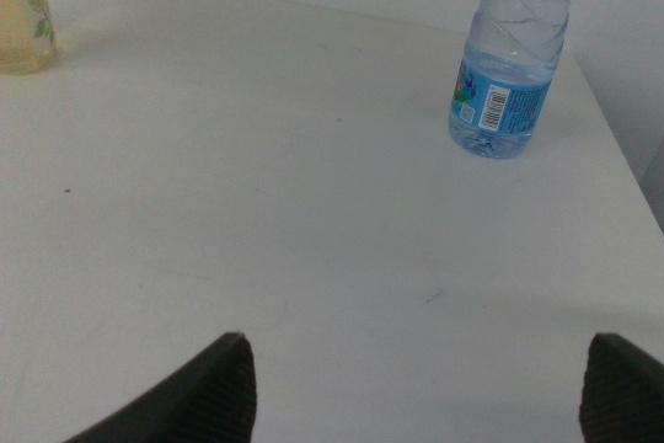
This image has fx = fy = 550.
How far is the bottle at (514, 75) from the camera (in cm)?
38.7
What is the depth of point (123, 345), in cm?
24.4
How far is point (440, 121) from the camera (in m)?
0.451
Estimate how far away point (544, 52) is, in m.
0.378
